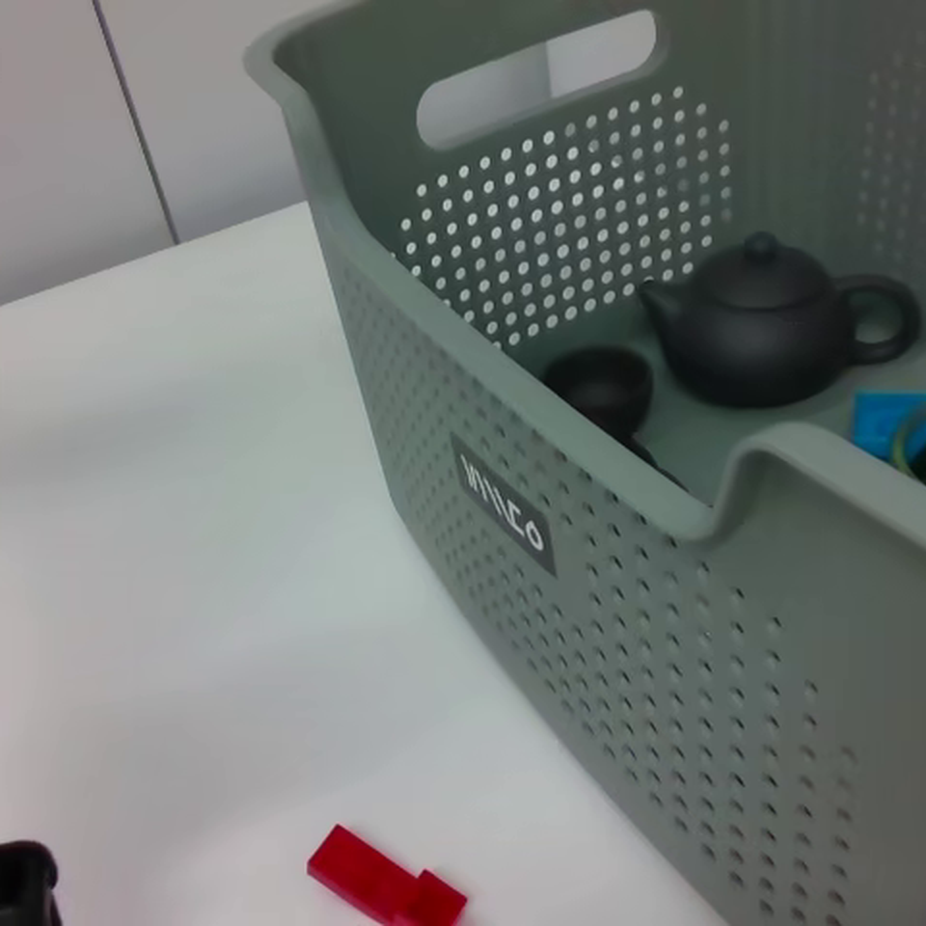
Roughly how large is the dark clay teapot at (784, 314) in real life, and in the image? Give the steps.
True size ≈ 9.4 cm
Opposite edges: (669, 366), (872, 275)
Size in the image = √((872 − 669)² + (366 − 275)²) = 222 px
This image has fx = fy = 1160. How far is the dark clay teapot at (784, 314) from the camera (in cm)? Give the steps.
Depth = focal length × true size ÷ size in the image = 1160 × 9.4 ÷ 222 = 49.1 cm
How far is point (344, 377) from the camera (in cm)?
58.7
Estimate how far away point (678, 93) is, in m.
0.497
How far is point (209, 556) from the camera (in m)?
0.496
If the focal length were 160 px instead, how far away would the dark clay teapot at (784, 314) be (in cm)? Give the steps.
Depth = focal length × true size ÷ size in the image = 160 × 9.4 ÷ 222 = 6.8 cm
